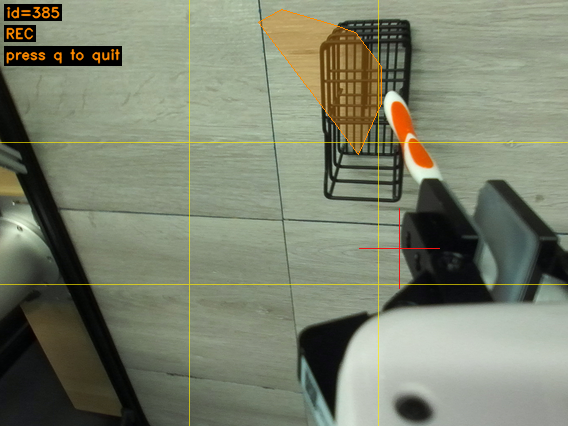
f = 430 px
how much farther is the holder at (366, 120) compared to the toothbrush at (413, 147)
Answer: 15.7 cm.
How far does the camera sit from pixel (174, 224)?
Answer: I'd estimate 53.3 cm.
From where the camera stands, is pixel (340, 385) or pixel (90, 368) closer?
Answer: That's pixel (340, 385).
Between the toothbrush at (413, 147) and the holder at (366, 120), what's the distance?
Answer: Looks like 16.5 cm.
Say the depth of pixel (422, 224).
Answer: Close to 13.7 cm.
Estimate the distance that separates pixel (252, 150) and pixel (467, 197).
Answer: Somewhere around 22.5 cm.
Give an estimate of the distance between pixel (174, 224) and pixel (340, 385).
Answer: 48.2 cm or so.
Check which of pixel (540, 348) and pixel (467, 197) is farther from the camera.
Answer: Farther: pixel (467, 197)
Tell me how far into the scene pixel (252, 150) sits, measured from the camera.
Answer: 45.3 cm, roughly.
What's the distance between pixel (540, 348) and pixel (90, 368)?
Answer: Roughly 81.0 cm in a straight line.
